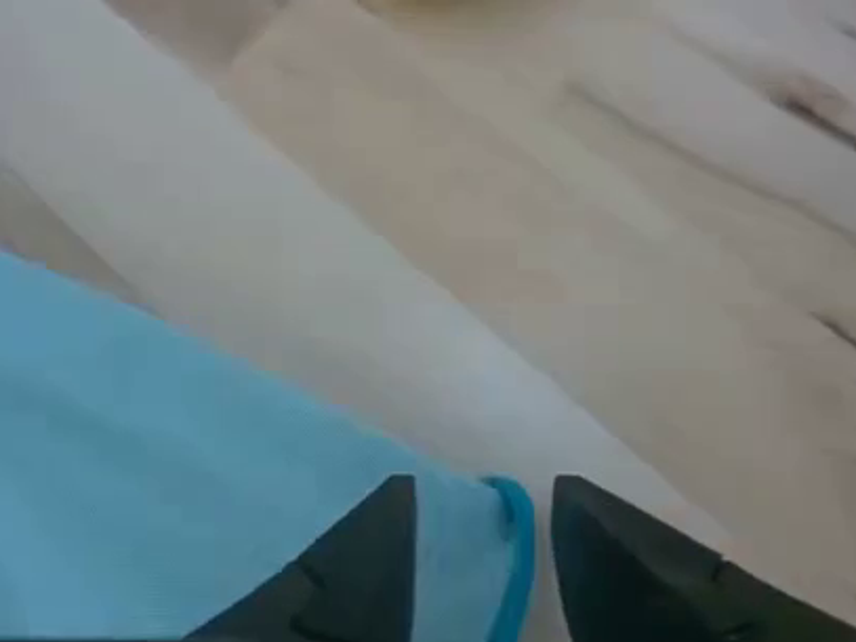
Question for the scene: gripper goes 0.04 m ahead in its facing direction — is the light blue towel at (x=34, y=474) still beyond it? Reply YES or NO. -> NO
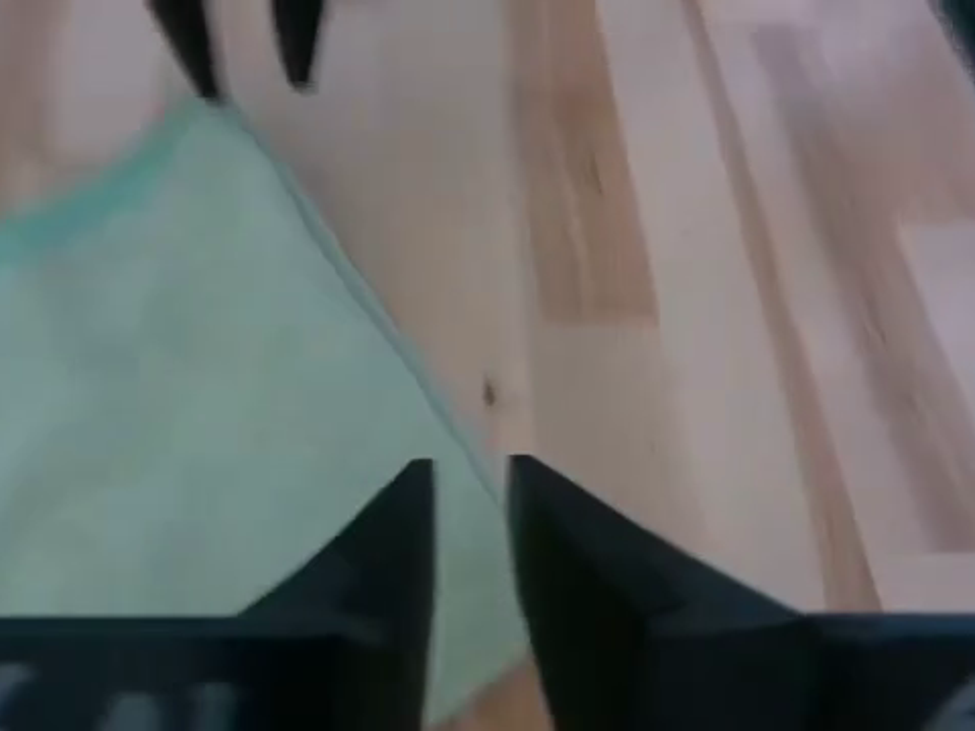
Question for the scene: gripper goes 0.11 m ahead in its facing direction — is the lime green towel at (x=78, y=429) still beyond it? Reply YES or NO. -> NO
